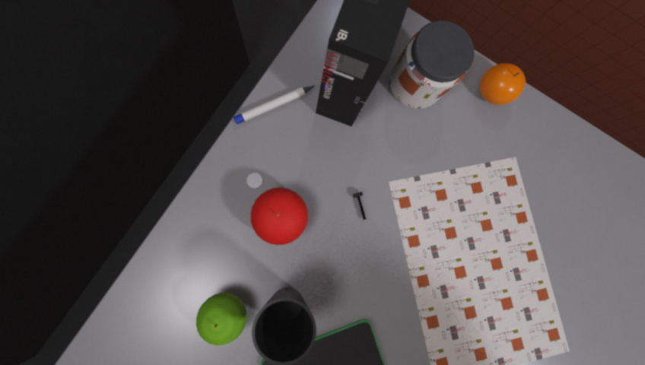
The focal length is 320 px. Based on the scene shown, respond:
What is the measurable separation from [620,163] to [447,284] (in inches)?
13.92

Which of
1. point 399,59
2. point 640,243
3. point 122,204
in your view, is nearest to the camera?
point 399,59

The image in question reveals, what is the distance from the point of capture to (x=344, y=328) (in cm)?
44.1

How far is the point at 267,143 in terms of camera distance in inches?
18.69

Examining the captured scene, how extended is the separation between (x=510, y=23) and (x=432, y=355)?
65.6cm

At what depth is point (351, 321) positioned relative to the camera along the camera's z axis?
45.1cm

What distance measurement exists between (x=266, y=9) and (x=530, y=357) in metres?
1.290

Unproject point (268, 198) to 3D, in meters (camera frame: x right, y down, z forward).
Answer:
(-0.067, 0.020, 0.402)

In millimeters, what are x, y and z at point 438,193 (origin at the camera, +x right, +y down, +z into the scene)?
(176, 17, 487)

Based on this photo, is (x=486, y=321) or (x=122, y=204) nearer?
(x=486, y=321)

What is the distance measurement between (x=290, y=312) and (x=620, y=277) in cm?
50.7

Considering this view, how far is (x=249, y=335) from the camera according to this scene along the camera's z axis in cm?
43.8

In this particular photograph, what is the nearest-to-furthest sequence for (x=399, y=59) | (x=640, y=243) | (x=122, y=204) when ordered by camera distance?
(x=399, y=59) → (x=640, y=243) → (x=122, y=204)

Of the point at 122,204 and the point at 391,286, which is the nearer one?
the point at 391,286

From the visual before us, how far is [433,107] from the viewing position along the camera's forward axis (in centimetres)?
50.5

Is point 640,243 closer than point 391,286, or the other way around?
point 391,286

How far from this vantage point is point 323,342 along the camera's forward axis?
0.437 meters

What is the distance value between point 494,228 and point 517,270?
70mm

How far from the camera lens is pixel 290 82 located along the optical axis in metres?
0.490

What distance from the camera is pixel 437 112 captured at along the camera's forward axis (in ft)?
1.655

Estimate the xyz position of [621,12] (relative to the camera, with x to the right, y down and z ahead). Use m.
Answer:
(0.500, -0.284, 0.535)

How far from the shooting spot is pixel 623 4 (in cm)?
52.4

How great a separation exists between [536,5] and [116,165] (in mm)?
990
